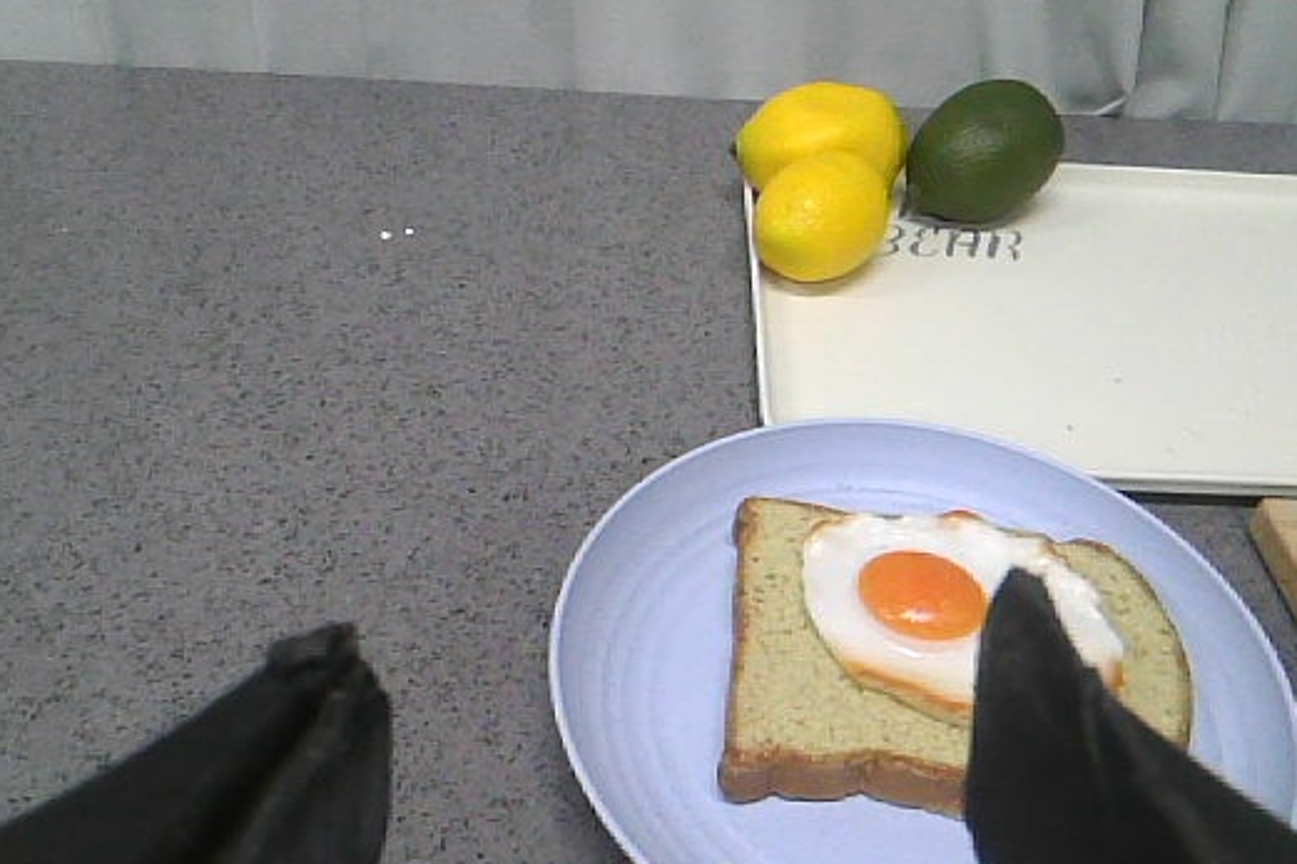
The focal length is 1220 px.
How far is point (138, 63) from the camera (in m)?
0.73
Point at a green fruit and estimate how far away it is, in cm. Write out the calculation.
Position in the image: (989, 143)
Opposite edges: (909, 151), (1061, 151)
Span in pixels = 1061 − 909 = 152 px
Real span ≈ 7.5 cm
Depth = focal length × real span / span in pixels = 1220 × 7.5 / 152 = 60.2 cm
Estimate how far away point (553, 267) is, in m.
0.59
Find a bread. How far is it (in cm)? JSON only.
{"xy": [812, 733], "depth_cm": 35.5}
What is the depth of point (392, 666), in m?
0.39
